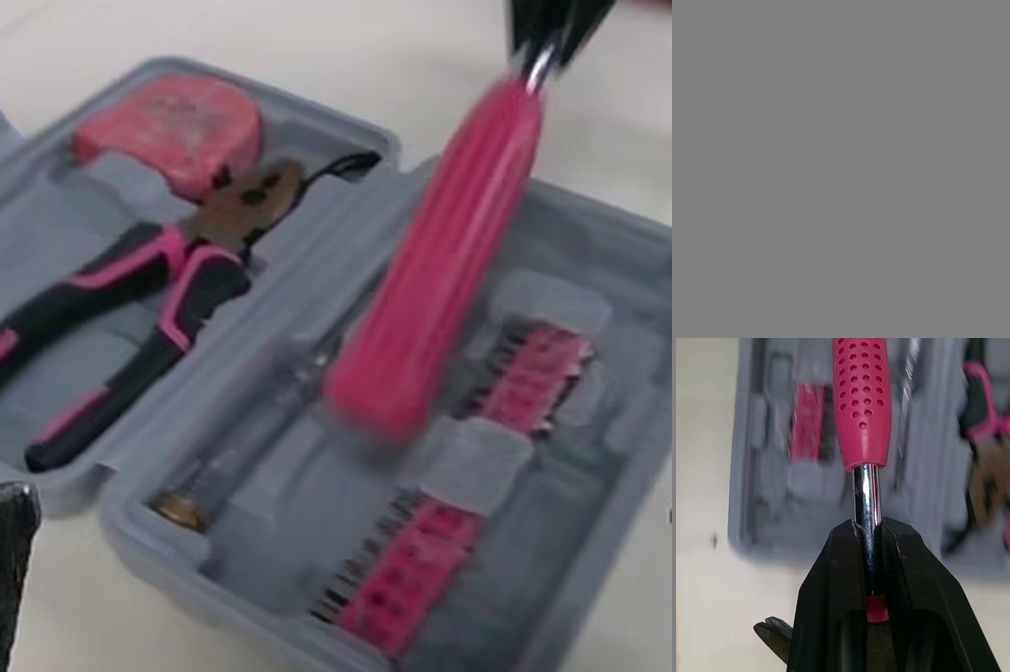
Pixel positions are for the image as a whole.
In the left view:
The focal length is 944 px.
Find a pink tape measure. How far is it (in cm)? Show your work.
Location: (152, 122)
Opposite edges: (108, 106), (259, 158)
Size in pixels = √((259 - 108)² + (158 - 106)²) = 160 px
True size ≈ 6.2 cm
Depth = focal length · true size / size in pixels = 944 · 6.2 / 160 = 36.6 cm
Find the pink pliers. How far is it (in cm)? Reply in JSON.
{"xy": [68, 309], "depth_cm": 29.4}
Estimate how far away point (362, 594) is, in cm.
23.0
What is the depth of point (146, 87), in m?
0.367
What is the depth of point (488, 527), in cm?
24.6
